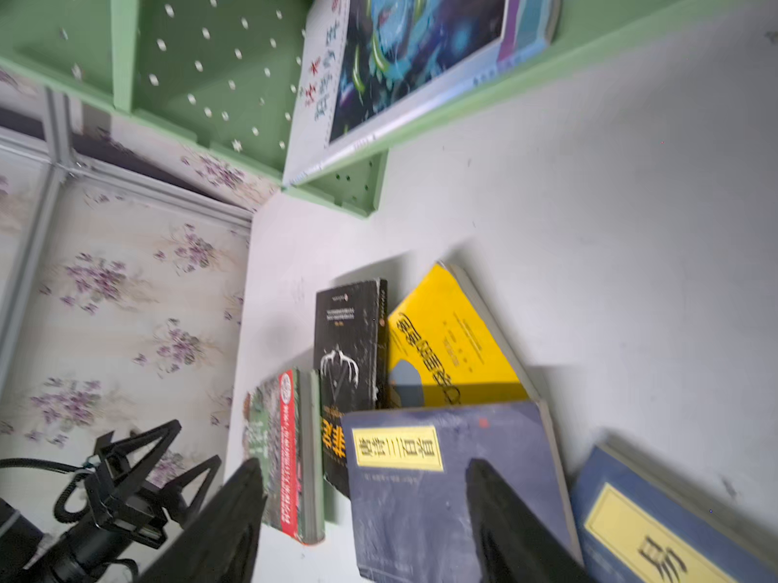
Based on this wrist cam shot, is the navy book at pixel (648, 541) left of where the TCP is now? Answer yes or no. No.
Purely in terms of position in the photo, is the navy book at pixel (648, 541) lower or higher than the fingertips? Lower.
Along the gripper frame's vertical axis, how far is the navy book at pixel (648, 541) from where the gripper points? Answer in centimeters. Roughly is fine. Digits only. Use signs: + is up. -10
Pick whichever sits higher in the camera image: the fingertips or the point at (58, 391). The point at (58, 391).
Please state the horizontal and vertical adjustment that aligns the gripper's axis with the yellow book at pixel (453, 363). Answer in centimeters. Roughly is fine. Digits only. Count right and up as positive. [+8, -9]
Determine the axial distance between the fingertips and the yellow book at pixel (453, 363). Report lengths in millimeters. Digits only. 160
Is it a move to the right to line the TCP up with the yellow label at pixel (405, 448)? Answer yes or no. Yes.
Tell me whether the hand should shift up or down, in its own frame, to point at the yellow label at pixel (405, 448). down
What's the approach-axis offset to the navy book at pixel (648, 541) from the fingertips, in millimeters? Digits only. 36
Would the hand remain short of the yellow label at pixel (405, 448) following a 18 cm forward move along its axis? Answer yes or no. No.
